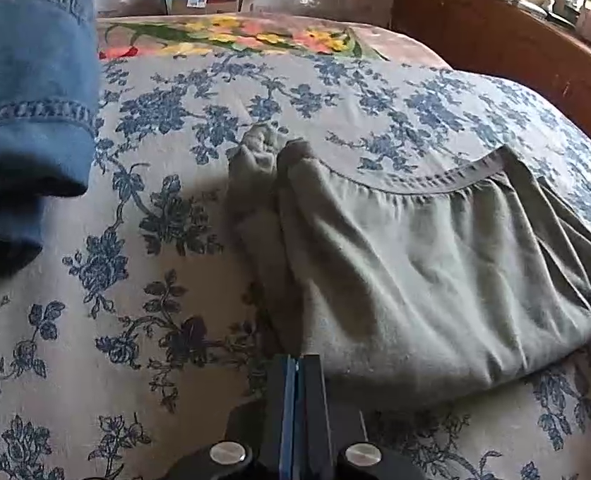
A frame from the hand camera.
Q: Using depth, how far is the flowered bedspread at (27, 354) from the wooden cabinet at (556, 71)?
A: Approximately 163.1 cm.
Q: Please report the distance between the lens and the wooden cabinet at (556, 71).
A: Somewhere near 124.7 cm.
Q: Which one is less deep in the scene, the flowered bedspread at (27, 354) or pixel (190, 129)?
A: The flowered bedspread at (27, 354), I think.
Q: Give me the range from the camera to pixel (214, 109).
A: It's 28.2 cm away.
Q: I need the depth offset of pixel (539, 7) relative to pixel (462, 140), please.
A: About 104.2 cm.
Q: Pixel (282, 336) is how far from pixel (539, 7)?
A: Approximately 181.8 cm.
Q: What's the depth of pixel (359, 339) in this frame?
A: 14.1 cm, roughly.
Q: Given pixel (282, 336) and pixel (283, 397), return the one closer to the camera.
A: Pixel (283, 397) is the nearer one.
